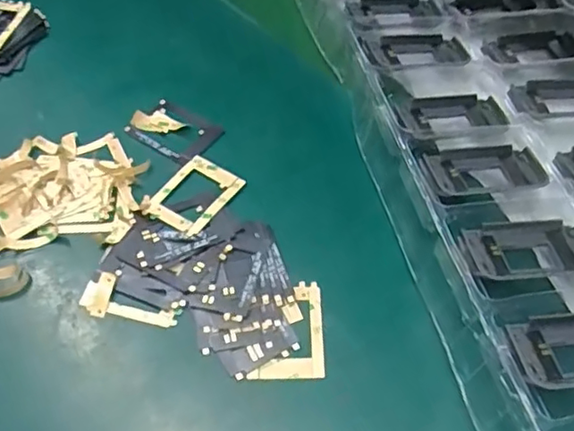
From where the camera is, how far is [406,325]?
1.053ft

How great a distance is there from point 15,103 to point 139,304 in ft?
0.62

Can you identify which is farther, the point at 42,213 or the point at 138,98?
the point at 138,98

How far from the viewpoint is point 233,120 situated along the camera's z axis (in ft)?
1.34

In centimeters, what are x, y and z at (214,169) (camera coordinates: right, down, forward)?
(-4.6, -2.9, 38.1)

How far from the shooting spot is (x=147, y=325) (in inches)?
12.64

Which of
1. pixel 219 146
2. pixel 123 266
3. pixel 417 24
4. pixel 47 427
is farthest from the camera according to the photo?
pixel 417 24

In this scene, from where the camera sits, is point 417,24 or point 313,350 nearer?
point 313,350

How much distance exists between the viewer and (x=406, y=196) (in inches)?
14.35

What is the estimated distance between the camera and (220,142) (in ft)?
1.30

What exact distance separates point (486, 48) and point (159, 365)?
33.2cm

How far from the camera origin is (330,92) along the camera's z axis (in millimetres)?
426

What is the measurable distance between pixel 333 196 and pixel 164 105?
135 mm

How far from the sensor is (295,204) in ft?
1.23

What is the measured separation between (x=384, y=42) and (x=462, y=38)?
0.204ft

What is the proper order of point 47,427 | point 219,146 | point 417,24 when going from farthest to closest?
point 417,24
point 219,146
point 47,427

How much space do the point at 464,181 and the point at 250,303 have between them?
0.501 ft

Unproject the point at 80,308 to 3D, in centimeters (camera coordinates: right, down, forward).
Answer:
(-11.2, 5.1, 32.6)

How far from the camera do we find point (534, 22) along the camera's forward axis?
473 mm

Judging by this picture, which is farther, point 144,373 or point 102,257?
point 102,257

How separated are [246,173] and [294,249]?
6.7 centimetres

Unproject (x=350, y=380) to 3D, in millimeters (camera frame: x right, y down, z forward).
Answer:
(32, 84, 304)

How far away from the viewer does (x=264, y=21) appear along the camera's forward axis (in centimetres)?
47.4
